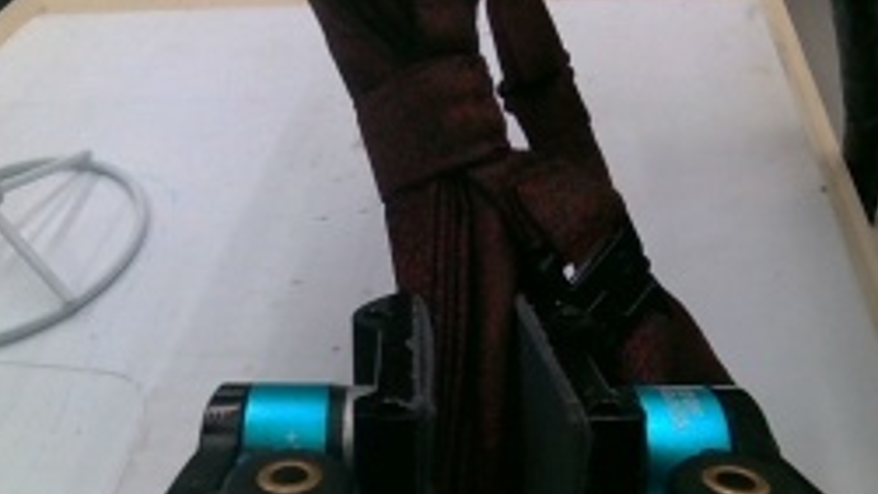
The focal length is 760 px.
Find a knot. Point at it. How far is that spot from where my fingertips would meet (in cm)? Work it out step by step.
Where the fingertips would meet: pixel (456, 372), depth ≈ 11.4 cm
Knot: pixel (432, 117), depth ≈ 9.2 cm
Forward = object depth − fingertip depth = 9.2 − 11.4 = -2.2 cm
Right of the fingertips ≈ -0.5 cm
Down from the fingertips ≈ -3.2 cm
Straight-line distance = √(forward² + right² + down²) = √((-2.2)² + (-0.5)² + (-3.2)²) = 3.9 cm
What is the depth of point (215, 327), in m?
0.32
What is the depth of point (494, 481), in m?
0.09
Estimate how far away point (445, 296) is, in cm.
9.3
